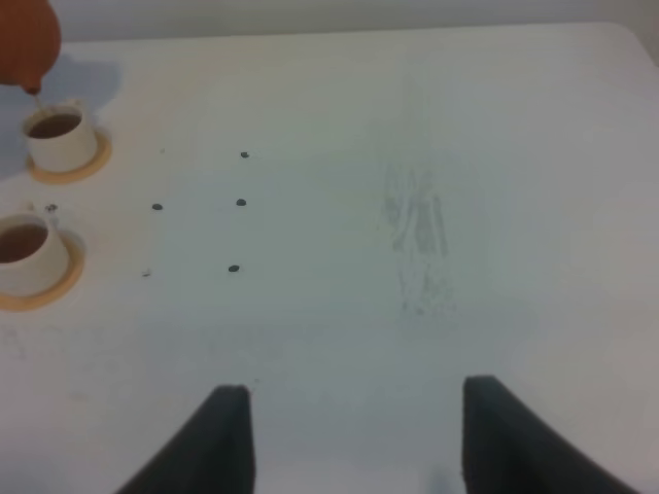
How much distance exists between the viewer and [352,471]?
34.2 cm

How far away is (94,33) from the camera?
0.716 metres

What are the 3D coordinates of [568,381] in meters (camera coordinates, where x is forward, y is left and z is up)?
(0.375, -0.145, -0.078)

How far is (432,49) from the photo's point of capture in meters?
0.639

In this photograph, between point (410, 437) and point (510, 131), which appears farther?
point (510, 131)

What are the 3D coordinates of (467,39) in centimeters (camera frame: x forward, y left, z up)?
(65.1, -14.6, 22.0)

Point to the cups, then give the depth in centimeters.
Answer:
[61,136], 50.0 centimeters

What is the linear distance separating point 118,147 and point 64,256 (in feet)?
0.472

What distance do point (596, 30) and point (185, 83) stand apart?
42.7 cm

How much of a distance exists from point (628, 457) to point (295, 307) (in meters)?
0.216

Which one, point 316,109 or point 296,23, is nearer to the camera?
point 316,109

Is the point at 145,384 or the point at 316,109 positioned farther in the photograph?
the point at 316,109

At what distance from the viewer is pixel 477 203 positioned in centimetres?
48.3

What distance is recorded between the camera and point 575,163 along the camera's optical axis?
511 mm

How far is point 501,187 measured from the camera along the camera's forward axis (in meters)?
0.494

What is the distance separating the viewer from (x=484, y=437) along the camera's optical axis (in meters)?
0.102

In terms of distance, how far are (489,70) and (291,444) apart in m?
0.423

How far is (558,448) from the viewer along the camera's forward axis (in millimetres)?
89
